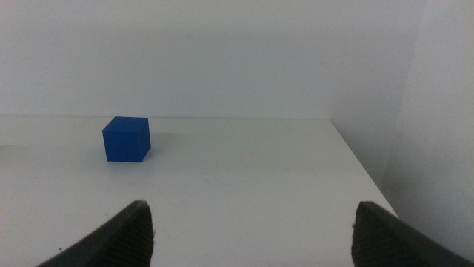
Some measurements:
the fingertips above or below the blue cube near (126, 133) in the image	below
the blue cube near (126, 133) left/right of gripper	left
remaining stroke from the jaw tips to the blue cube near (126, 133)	34.5cm
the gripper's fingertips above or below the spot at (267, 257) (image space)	above
